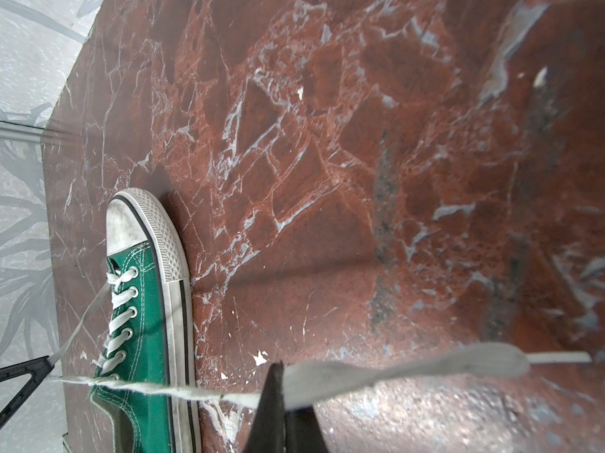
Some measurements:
Prompt: What is the Euclidean distance between point (290, 324) and point (334, 139)?
A) 23 millimetres
B) 108 millimetres
C) 39 millimetres
D) 64 millimetres
Response: B

Prompt: How far is point (290, 324) from where the picture was taken?
A) 98 millimetres
B) 165 millimetres
Response: B

Prompt: How far from the camera would you say point (539, 275) is?
A) 99 millimetres
B) 53 millimetres
C) 185 millimetres
Response: A

Prompt: How far do you reckon point (259, 43) is from point (401, 361)?
A) 112 millimetres
B) 192 millimetres
Response: B

Prompt: How far does point (539, 275) sit from point (105, 52)?
A) 217 millimetres
B) 465 millimetres
C) 993 millimetres
Response: B

Prompt: Does point (259, 43) appear deeper in the image than point (210, 303)?
A) No
B) Yes
Response: A

Prompt: Please tell me the depth of point (334, 139) as seen from the camera.
A) 141 millimetres
B) 308 millimetres
C) 208 millimetres
D) 455 millimetres
Response: A

Prompt: Depth check: which is nearer the camera, point (105, 52) or point (401, 361)?
A) point (401, 361)
B) point (105, 52)
Response: A

